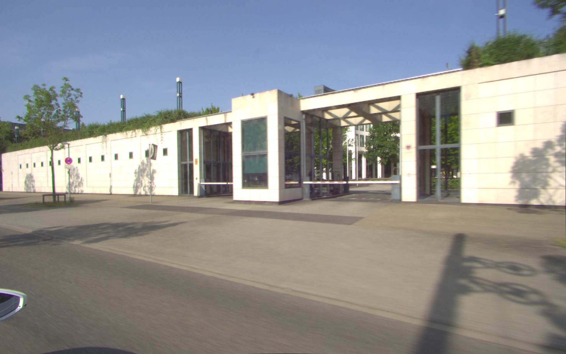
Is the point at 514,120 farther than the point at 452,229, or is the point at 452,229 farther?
the point at 514,120

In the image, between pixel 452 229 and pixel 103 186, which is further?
pixel 103 186

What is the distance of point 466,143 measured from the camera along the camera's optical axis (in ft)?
40.2

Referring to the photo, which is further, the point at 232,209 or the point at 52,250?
the point at 232,209

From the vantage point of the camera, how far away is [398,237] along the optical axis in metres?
7.12

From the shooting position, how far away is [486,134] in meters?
11.9

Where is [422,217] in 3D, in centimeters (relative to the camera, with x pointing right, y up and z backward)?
(474, -115, -983)

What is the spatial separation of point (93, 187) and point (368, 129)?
5824 cm

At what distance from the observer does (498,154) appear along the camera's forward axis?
11.7m

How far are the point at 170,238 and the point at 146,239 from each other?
23.1 inches

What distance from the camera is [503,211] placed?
1089 cm

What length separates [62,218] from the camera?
38.9 ft

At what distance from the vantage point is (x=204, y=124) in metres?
20.6

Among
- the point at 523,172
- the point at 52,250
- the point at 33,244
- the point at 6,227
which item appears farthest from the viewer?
the point at 523,172

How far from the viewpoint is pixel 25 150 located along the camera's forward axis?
39.1 metres

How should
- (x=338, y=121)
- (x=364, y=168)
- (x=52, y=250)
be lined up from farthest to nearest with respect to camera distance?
(x=364, y=168) > (x=338, y=121) > (x=52, y=250)

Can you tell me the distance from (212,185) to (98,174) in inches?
585

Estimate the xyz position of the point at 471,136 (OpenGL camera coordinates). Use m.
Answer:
(7.89, 1.84, -12.14)

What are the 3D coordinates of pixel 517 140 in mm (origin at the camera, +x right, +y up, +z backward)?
(9203, 1583, -11377)

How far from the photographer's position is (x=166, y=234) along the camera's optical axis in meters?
8.32

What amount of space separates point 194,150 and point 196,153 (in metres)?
0.35

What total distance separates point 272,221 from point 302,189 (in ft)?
22.4

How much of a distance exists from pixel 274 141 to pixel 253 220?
5556 millimetres
